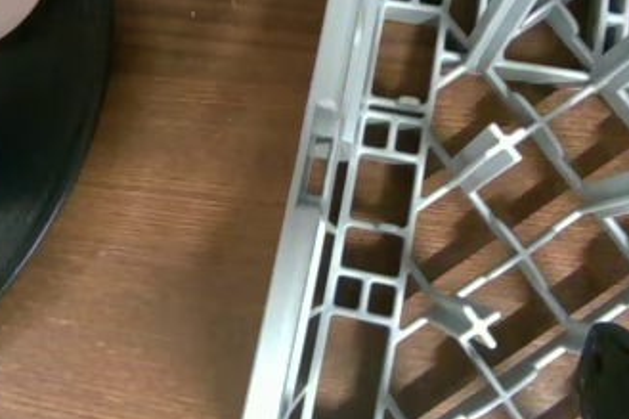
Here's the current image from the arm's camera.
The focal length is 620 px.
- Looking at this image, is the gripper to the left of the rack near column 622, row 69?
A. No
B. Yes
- B
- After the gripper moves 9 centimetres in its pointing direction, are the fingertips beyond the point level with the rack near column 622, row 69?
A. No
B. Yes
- A
